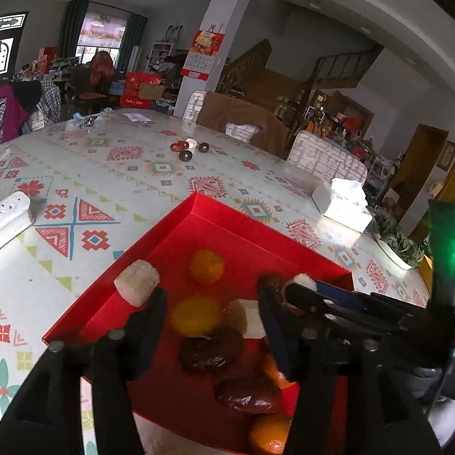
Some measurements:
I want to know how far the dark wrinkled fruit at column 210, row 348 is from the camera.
13.5 centimeters

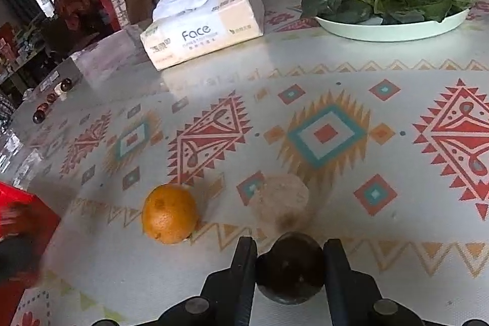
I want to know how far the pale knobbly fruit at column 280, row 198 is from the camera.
14.7 centimeters

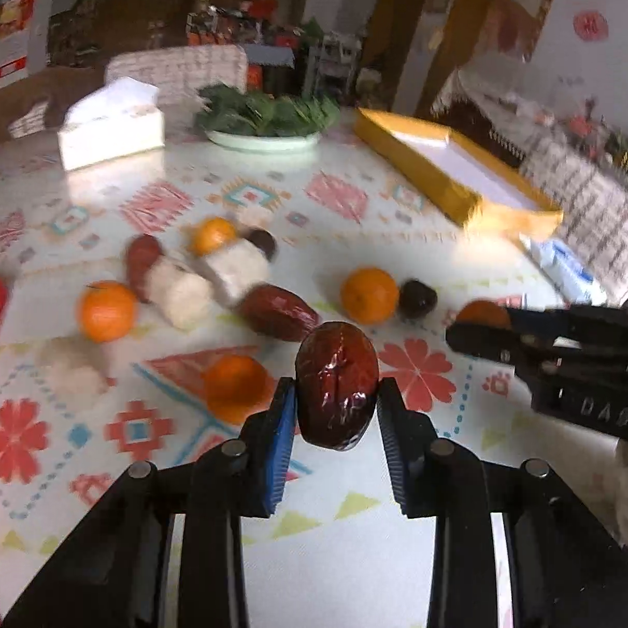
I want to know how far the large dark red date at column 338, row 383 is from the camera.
10.7 centimeters

